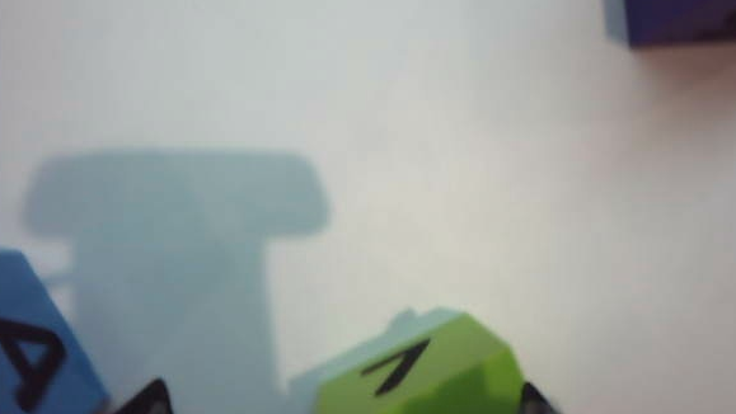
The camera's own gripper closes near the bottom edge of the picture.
How far must you still advance to be level with the blue block at (41, 387) in cm?
Around 3.3 centimetres to go.
Tell me which way, left or right, the TCP should go for the blue block at (41, 387).
I'd say left.
